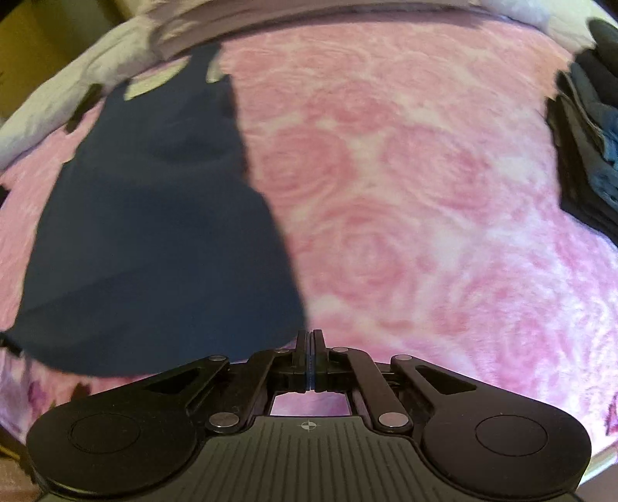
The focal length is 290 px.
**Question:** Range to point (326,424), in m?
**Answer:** around 0.058 m

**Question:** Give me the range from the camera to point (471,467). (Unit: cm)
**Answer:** around 4.0 cm

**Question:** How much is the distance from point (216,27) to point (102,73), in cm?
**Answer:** around 40.2 cm

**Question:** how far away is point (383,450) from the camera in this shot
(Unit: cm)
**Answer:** around 4.9 cm

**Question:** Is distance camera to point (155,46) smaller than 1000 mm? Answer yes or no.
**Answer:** yes

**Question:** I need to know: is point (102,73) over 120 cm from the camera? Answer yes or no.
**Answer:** no

